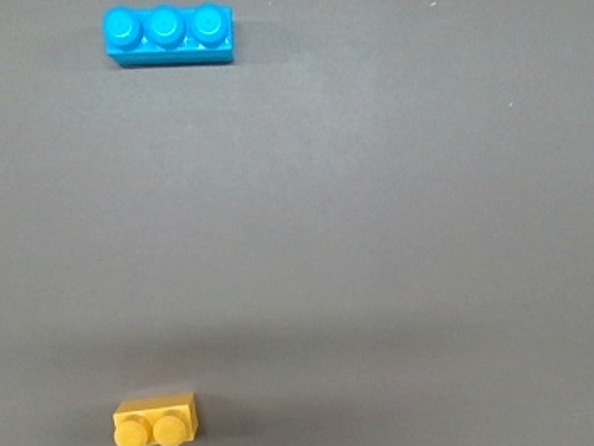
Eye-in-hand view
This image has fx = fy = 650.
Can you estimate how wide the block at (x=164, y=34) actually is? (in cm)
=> 4.3 cm.
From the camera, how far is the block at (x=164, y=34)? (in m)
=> 0.463 m.
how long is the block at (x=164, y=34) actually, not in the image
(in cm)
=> 9.3 cm.
